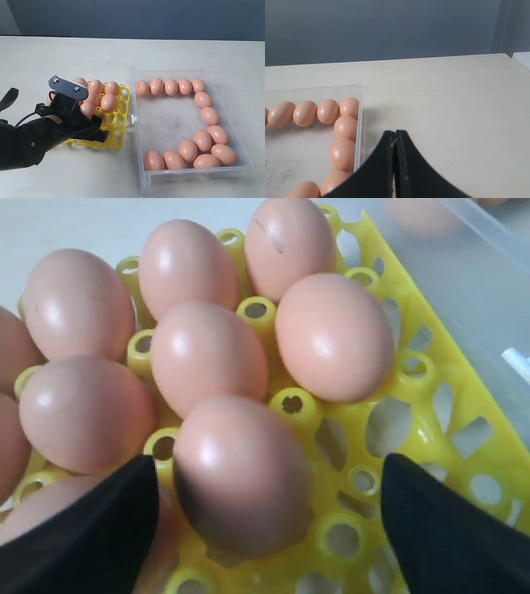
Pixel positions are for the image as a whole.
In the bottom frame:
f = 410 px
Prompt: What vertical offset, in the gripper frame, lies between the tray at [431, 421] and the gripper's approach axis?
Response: up by 0.3 cm

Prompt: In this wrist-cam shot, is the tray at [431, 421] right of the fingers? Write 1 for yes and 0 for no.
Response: 1

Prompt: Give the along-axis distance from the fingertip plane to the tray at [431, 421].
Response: 3.5 cm

